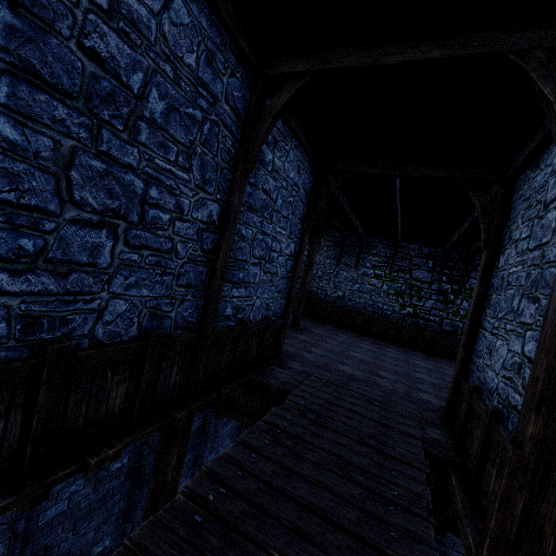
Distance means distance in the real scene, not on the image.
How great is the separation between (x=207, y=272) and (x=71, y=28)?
265 centimetres

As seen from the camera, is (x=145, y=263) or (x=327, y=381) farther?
(x=327, y=381)

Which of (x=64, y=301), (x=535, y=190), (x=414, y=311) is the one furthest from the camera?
(x=414, y=311)

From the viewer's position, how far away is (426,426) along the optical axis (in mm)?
5004

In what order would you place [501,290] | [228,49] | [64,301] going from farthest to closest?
[501,290]
[228,49]
[64,301]

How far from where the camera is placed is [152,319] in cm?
326

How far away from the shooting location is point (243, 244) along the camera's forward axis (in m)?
4.65

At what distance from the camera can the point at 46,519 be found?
3.81m

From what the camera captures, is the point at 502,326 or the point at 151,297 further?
the point at 502,326

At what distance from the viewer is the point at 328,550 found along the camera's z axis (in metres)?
2.07

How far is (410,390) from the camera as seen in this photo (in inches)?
270

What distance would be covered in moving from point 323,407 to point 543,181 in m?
4.60

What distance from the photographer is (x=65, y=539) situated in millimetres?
4137

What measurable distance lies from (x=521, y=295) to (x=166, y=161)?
476cm

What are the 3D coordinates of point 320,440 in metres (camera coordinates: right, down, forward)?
(0.52, 2.02, 3.45)

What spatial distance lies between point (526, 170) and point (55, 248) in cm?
673

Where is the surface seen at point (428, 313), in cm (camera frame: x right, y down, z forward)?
(723, 169, 1333)

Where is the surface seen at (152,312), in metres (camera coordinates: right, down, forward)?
(-1.46, 0.40, 3.24)

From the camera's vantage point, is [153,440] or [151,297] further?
[153,440]

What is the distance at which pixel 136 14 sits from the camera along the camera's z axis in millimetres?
2387

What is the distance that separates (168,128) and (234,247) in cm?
192

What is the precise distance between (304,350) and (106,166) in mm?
7029

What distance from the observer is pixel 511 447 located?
2494 millimetres
